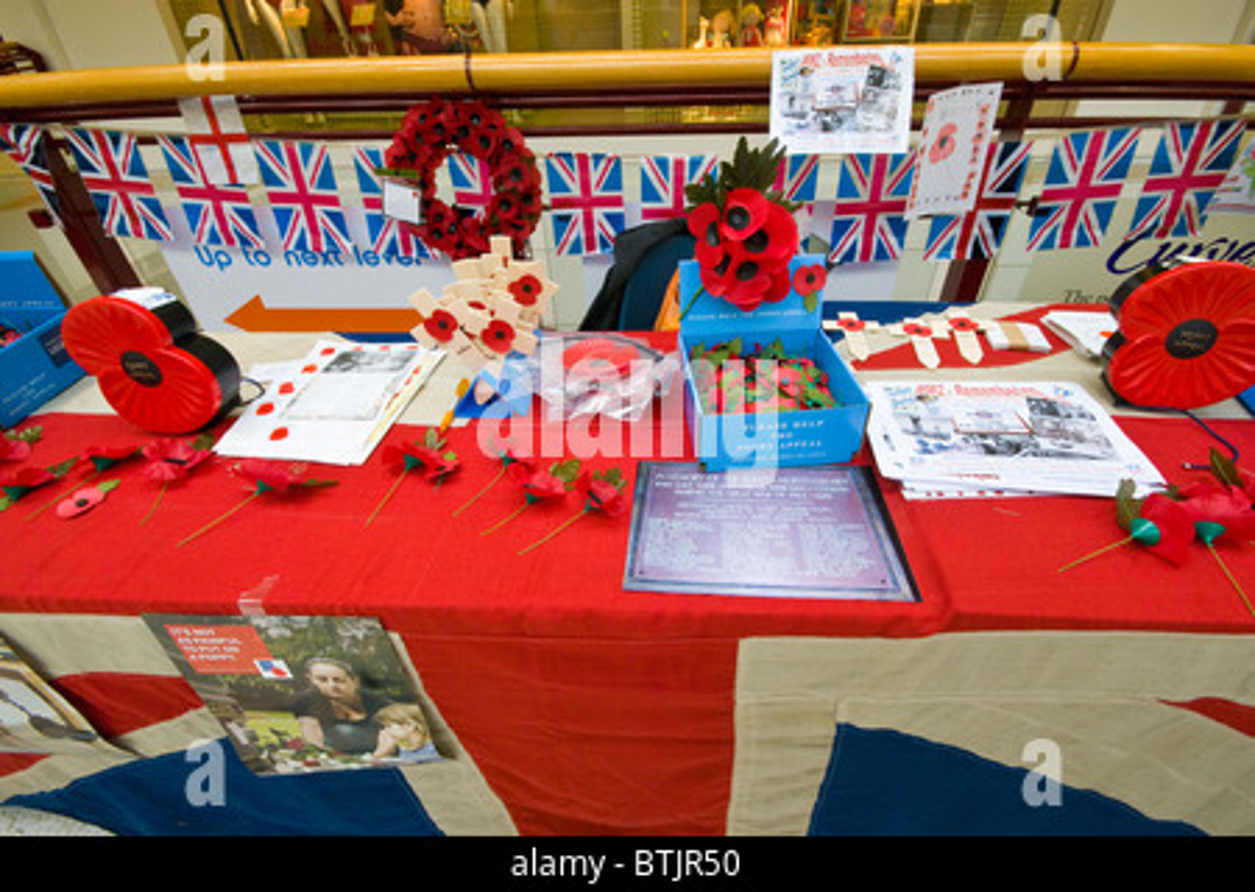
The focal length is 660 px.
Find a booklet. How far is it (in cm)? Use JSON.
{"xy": [302, 689], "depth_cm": 62.1}
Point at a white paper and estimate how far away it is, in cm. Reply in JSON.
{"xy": [1002, 439], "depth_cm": 68.2}
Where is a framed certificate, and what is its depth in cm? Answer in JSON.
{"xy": [765, 533], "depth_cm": 60.4}
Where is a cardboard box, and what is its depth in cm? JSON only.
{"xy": [782, 425], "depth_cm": 63.9}
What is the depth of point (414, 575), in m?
0.583
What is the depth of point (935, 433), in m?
0.695
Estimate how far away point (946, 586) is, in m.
0.553
